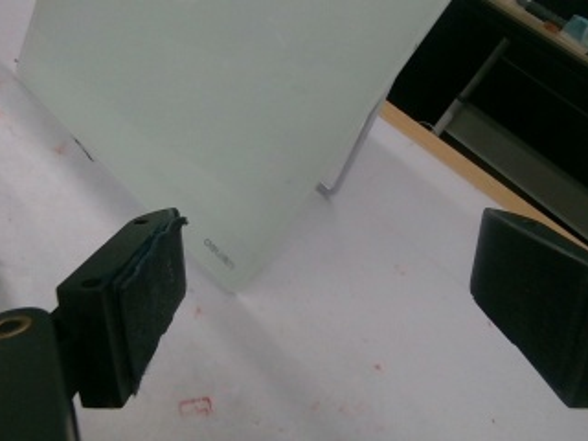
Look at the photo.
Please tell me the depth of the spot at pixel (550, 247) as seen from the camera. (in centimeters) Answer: 7 cm.
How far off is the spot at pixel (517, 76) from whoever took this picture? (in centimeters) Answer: 132 cm.
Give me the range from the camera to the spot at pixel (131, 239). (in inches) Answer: Roughly 3 in.
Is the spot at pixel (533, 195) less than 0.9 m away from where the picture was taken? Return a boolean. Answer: false
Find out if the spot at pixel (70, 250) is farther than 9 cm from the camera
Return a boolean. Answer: true
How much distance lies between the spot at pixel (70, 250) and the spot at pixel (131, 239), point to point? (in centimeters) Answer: I'd say 14 cm.
